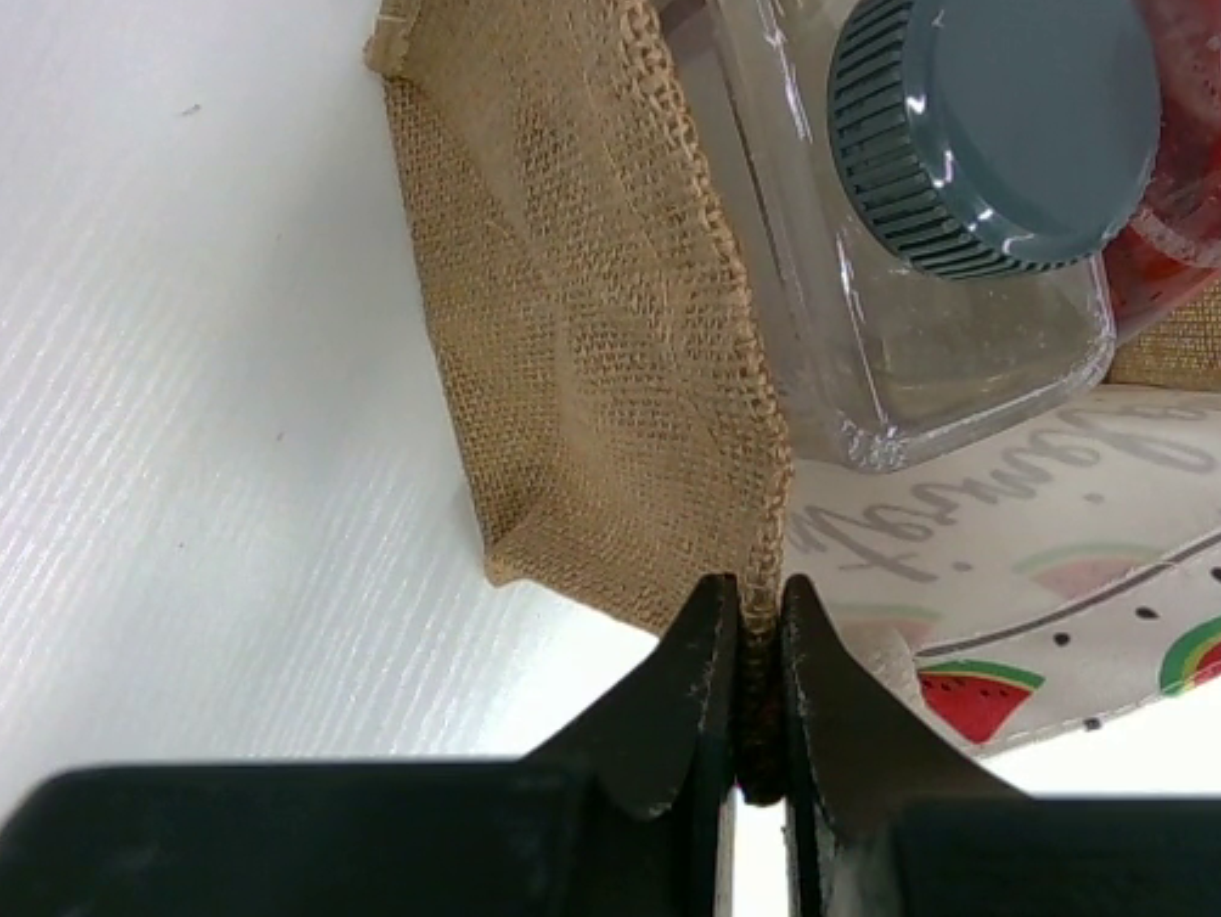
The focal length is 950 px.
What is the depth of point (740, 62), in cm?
14.3
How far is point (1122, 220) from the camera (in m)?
0.10
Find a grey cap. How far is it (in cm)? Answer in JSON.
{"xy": [993, 76], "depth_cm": 9.7}
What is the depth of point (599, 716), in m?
0.09
